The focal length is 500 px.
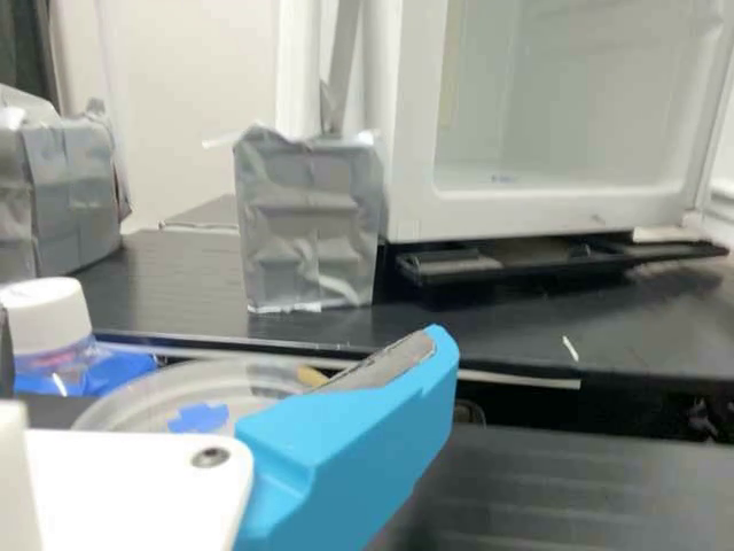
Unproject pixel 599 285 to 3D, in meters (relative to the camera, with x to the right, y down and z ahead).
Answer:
(0.186, 0.008, 0.411)

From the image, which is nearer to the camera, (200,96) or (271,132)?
(271,132)

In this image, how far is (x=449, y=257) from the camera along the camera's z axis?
0.381m

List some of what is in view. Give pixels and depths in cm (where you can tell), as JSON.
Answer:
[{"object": "clear dish lid", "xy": [255, 396]}, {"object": "white-capped bottle", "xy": [52, 327], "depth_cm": 24.0}]

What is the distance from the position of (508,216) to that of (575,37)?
29.7cm

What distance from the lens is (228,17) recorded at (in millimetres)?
997

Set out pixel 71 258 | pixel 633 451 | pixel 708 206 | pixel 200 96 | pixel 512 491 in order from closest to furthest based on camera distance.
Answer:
pixel 512 491 < pixel 633 451 < pixel 71 258 < pixel 708 206 < pixel 200 96

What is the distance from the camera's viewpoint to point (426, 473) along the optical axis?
183 mm

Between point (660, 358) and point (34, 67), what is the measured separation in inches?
48.92

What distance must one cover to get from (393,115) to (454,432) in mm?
218

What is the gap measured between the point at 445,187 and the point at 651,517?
10.33 inches

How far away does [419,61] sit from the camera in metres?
0.333

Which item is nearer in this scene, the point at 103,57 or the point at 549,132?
the point at 103,57

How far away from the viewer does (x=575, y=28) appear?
1.842ft

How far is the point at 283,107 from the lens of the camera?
12.05 inches

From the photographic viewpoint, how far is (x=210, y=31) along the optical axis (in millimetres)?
1006

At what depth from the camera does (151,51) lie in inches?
40.41

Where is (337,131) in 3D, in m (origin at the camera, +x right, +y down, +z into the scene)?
(-0.028, -0.119, 0.414)
